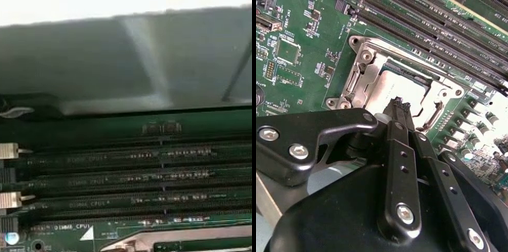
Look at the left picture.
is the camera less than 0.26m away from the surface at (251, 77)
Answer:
Yes.
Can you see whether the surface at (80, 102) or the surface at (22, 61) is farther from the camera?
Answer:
surface at (80, 102)
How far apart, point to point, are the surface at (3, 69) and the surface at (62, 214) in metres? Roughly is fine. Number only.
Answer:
0.08
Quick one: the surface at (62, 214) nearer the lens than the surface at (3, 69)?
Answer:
No.
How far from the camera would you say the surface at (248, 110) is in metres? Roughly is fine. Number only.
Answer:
0.18
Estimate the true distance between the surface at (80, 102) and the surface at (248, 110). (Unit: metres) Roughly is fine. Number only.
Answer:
0.07
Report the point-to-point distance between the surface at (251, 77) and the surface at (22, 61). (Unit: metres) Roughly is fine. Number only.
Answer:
0.07
